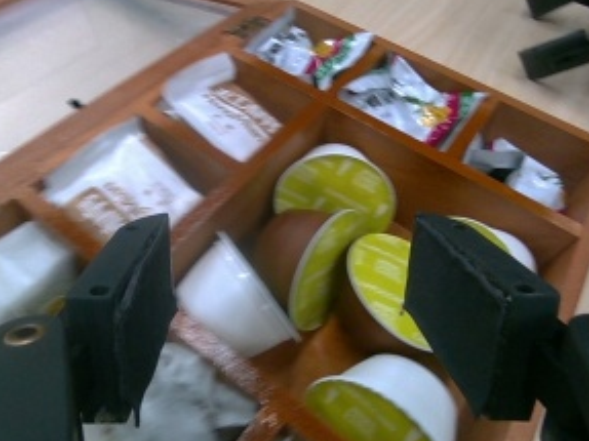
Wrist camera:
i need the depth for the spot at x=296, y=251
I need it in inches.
about 6.7 inches
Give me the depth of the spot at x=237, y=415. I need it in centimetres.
about 13.3 centimetres
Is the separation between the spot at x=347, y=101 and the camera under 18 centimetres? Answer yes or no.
no
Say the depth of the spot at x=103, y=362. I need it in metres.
about 0.067 metres
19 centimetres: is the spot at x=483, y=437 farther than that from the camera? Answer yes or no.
no
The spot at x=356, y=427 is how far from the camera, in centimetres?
about 14.5 centimetres
